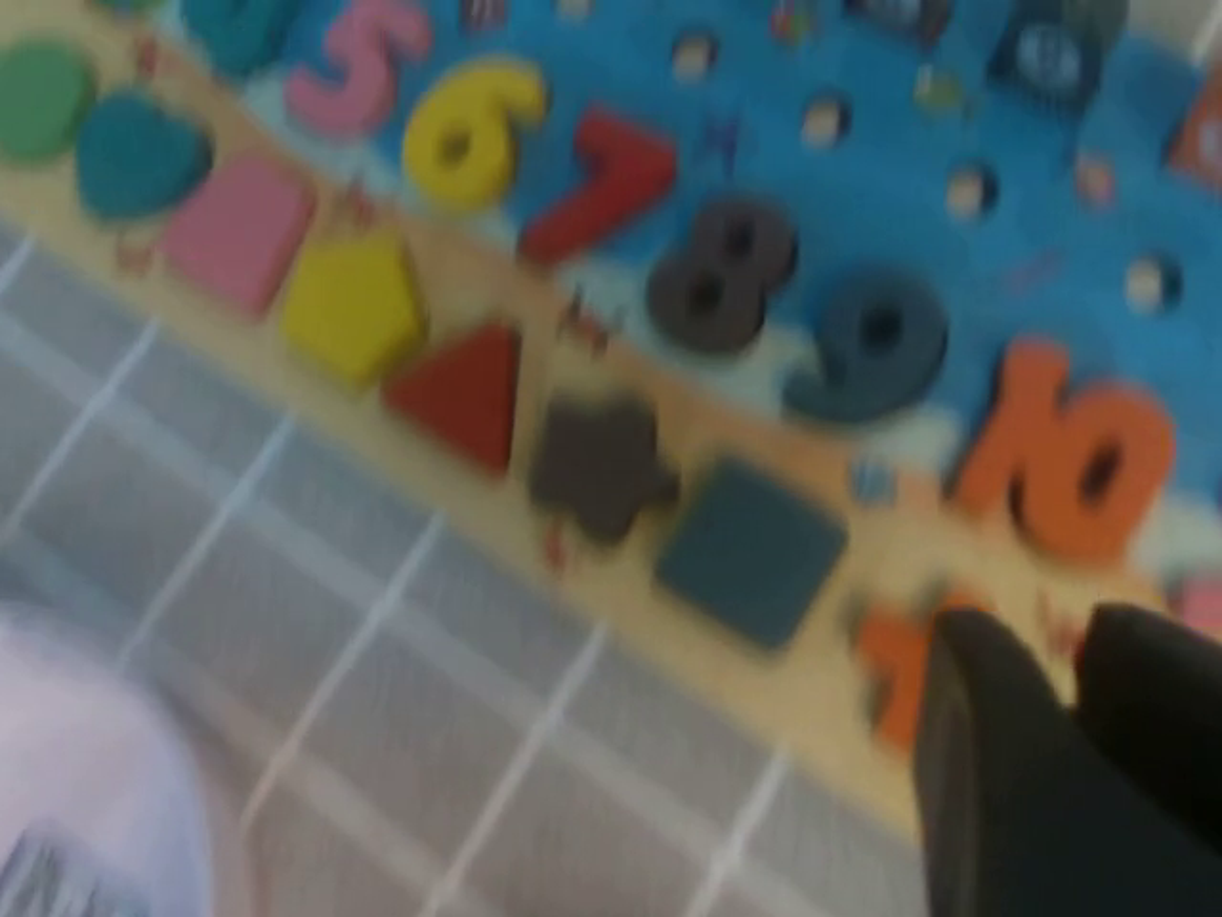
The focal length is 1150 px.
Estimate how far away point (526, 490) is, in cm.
28.0
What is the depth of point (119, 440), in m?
0.306
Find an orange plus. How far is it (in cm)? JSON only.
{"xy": [888, 661], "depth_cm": 24.9}
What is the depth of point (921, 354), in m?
0.269
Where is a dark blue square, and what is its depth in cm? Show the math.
Location: (751, 545)
Endpoints: (680, 513), (816, 592)
Size in pixels = √((816 − 680)² + (592 − 513)²) = 157 px
True size ≈ 3.6 cm
Depth = focal length × true size / size in pixels = 1150 × 3.6 / 157 = 26.4 cm
